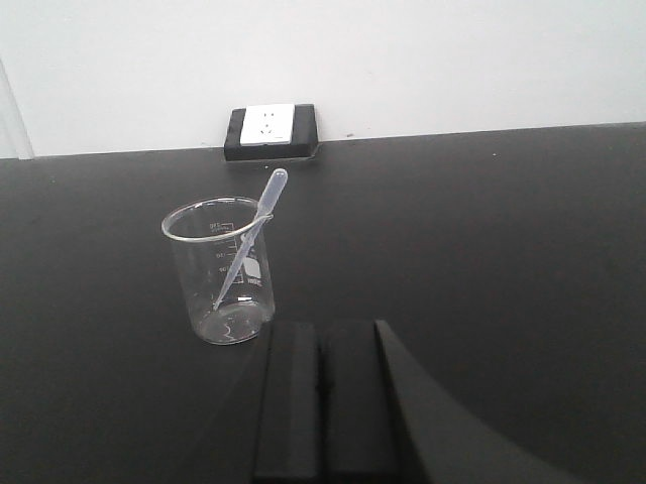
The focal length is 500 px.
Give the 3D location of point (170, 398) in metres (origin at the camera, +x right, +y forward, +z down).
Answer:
(-0.101, 0.334, 0.116)

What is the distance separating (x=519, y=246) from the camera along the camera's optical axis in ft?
1.554

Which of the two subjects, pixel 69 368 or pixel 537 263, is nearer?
pixel 69 368

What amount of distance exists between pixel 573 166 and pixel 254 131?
0.485 m

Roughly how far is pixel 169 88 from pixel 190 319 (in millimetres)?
616

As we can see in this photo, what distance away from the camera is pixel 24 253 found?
571mm

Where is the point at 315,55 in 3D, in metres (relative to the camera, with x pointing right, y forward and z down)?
(-0.010, 0.834, -0.284)

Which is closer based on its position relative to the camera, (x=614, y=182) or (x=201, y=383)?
(x=201, y=383)

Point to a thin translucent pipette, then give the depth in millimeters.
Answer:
(251, 230), 362 millimeters

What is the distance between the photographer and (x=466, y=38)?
790 mm

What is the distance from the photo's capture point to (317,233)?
1.787 ft

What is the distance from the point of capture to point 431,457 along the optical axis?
0.067m

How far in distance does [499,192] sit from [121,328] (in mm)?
440

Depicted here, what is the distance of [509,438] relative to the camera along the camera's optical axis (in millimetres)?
278

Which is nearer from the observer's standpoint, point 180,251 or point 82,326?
point 180,251

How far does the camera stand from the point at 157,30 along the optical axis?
851 mm

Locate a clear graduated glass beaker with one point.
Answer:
(219, 272)

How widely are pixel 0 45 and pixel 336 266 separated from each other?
80.4 centimetres

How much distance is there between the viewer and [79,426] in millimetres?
320
